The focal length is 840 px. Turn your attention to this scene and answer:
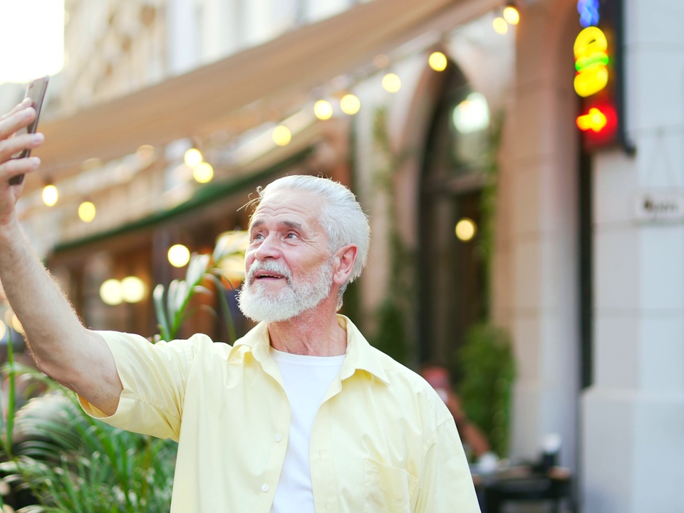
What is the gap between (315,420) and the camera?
6.54 ft

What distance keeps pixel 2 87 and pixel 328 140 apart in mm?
35003

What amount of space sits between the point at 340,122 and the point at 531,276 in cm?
450

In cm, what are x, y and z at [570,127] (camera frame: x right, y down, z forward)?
(179, -101, 665)

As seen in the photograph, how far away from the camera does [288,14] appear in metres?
11.7

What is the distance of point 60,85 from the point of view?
111 feet

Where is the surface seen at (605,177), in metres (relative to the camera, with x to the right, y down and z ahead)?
(1.76, -0.53, 5.70)

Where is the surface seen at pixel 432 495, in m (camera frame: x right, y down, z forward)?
(0.22, 0.57, 2.03)

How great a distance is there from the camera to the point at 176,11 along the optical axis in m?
17.0

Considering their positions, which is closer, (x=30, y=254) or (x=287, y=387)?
(x=30, y=254)

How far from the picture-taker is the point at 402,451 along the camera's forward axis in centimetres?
203

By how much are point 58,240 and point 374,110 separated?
62.3ft

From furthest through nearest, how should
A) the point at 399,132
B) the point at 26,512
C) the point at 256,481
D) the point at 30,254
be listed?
the point at 399,132 → the point at 26,512 → the point at 256,481 → the point at 30,254

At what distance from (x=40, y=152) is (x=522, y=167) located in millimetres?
3844

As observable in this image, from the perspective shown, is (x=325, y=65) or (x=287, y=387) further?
(x=325, y=65)

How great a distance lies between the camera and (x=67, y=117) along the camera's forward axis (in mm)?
6628

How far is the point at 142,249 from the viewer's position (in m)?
17.5

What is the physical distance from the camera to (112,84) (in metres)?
24.1

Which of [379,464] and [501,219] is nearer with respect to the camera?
[379,464]

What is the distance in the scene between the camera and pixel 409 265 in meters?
9.31

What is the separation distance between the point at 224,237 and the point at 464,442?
3.47 m

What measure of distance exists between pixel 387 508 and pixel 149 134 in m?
5.78

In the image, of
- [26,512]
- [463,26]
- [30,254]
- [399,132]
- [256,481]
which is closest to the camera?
[30,254]
